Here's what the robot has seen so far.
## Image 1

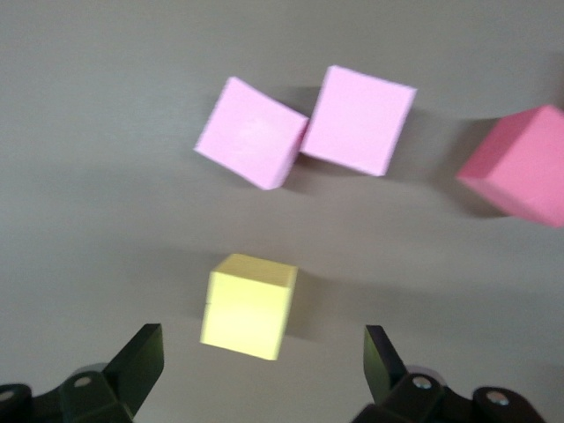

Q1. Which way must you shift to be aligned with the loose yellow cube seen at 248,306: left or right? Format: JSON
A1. {"answer": "left"}

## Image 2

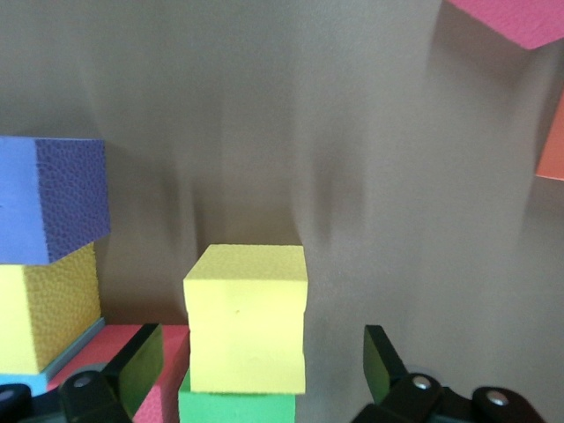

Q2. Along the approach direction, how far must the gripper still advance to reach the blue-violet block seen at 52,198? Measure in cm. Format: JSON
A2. {"answer_cm": 0.8}

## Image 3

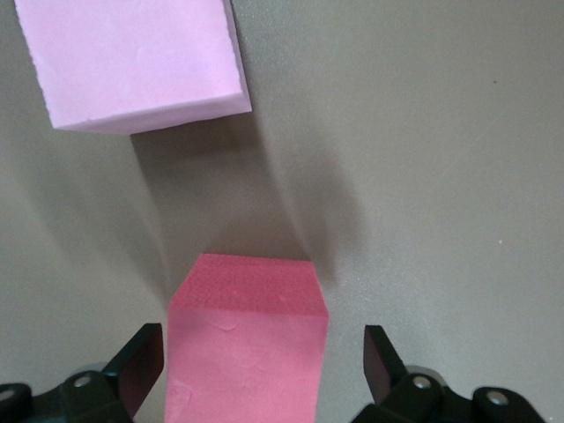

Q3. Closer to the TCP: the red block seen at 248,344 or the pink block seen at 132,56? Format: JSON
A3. {"answer": "red block"}

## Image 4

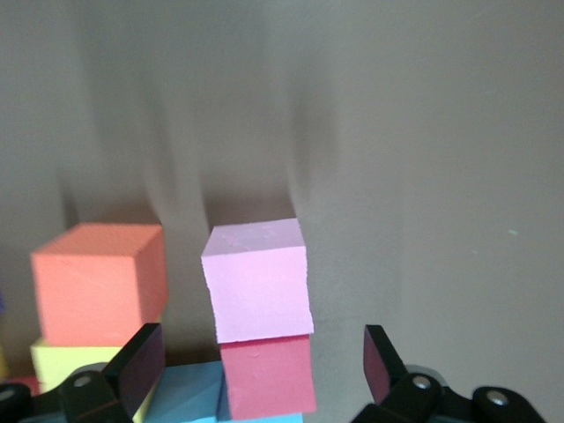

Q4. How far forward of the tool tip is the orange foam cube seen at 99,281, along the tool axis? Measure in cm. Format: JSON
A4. {"answer_cm": 3.8}

